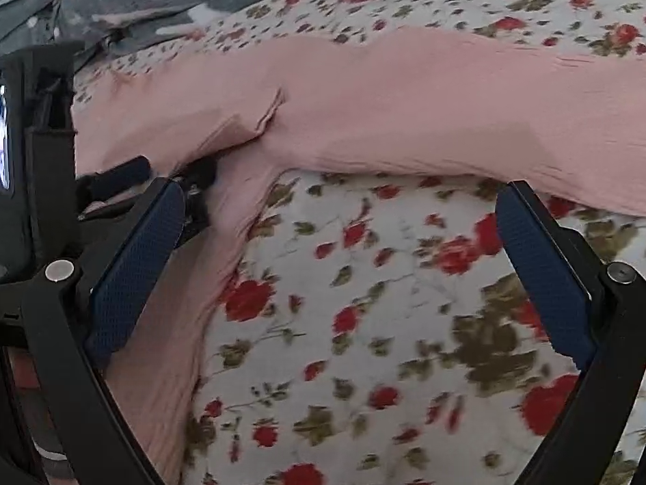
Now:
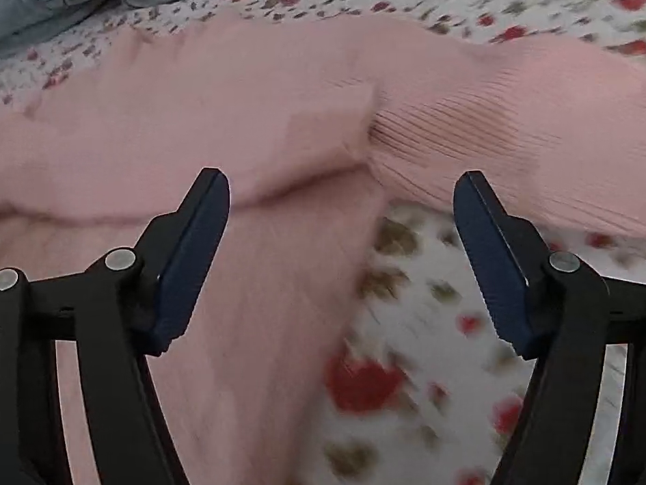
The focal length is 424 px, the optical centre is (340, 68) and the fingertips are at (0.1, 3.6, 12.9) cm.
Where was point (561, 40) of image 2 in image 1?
[428, 31]
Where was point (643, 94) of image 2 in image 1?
[490, 63]
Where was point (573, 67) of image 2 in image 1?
[430, 52]
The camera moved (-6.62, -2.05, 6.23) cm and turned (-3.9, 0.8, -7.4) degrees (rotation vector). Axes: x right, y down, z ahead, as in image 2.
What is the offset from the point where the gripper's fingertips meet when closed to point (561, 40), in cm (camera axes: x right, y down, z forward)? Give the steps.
Match in image 1: (428, 31)
Lens distortion: too large to triangulate
Depth ≈ 19.7 cm
Right of the camera ≈ 11.4 cm
Down from the camera ≈ -1.4 cm
Offset = (right, down, depth) - fingertips = (11.4, -1.4, 19.7) - (0.1, 3.6, 12.9) = (11.3, -5.0, 6.8) cm
Between the fingers? no
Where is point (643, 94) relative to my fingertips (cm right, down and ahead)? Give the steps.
Match in image 1: (490, 63)
Lens distortion: too large to triangulate
Depth ≈ 16.9 cm
Right of the camera ≈ 15.0 cm
Down from the camera ≈ 1.3 cm
Offset = (right, down, depth) - fingertips = (15.0, 1.3, 16.9) - (0.1, 3.6, 12.9) = (14.9, -2.3, 4.0) cm
Between the fingers? no
